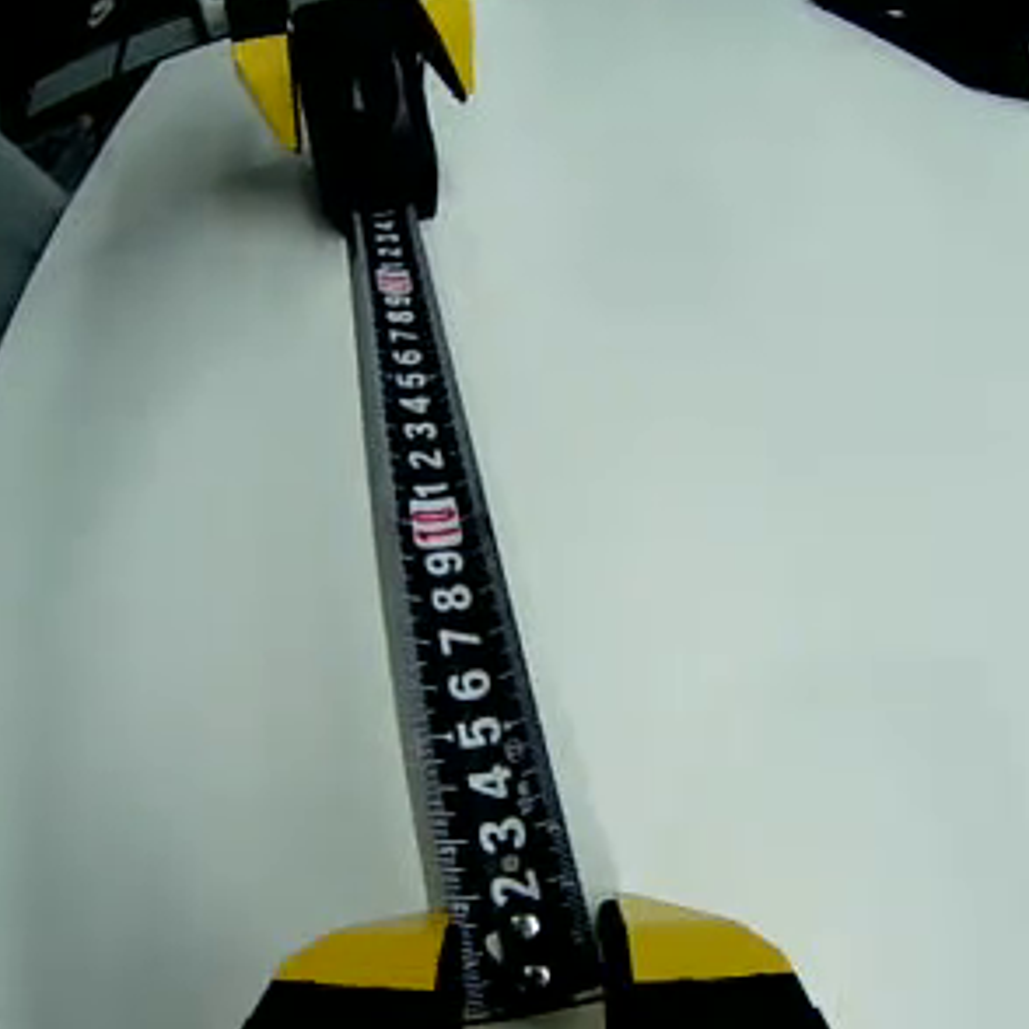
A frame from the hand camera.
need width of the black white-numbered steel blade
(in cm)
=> 2.6 centimetres
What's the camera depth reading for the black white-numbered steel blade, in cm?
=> 12.4 centimetres
